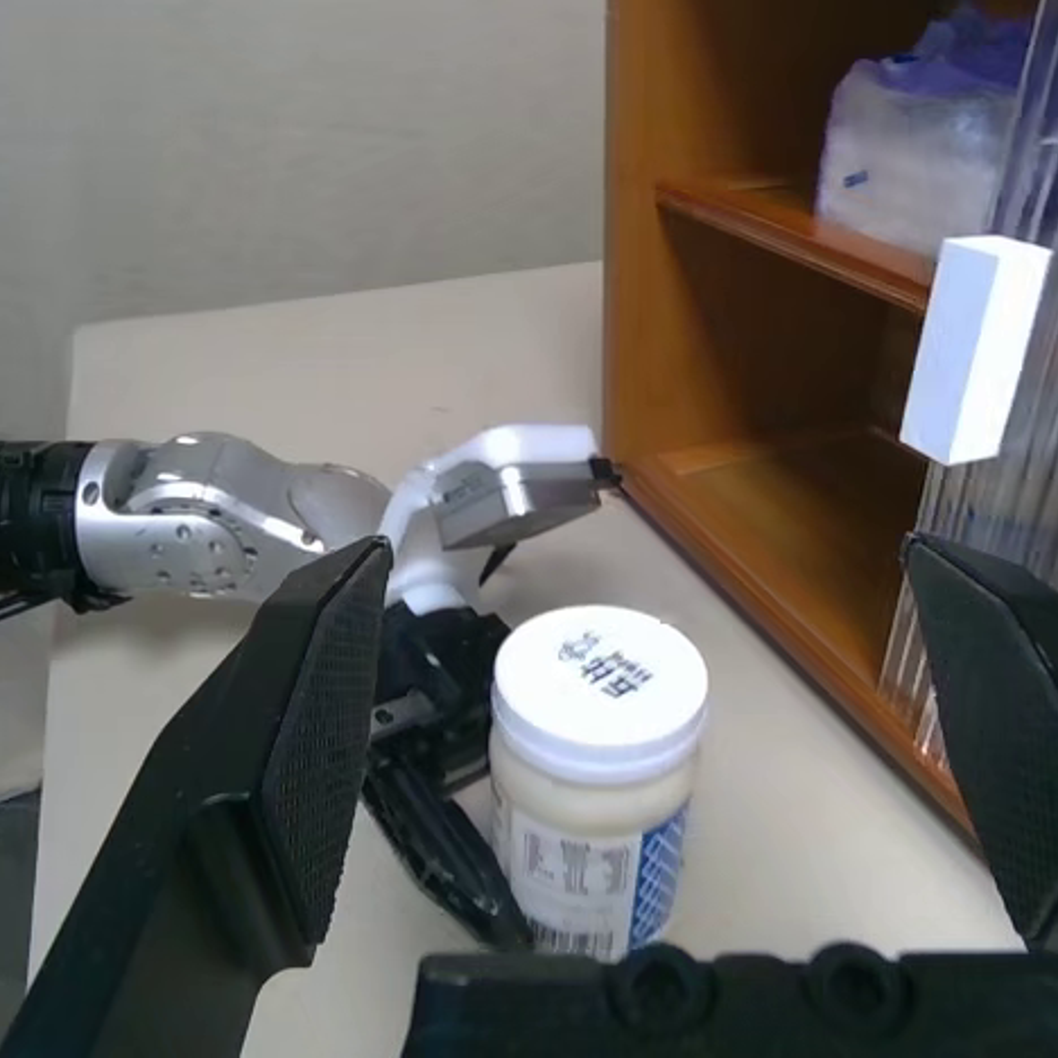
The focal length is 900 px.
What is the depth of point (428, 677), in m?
0.269
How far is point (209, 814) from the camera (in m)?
0.067
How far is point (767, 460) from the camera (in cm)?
47.5
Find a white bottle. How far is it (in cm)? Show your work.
Location: (600, 686)
Opposite edges: (493, 773), (689, 790)
Size in the image = sqrt((689 - 493)^2 + (790 - 773)^2) = 197 px
Actual size: about 4.9 cm
Depth = focal length * actual size / size in the image = 900 * 4.9 / 197 = 22.4 cm
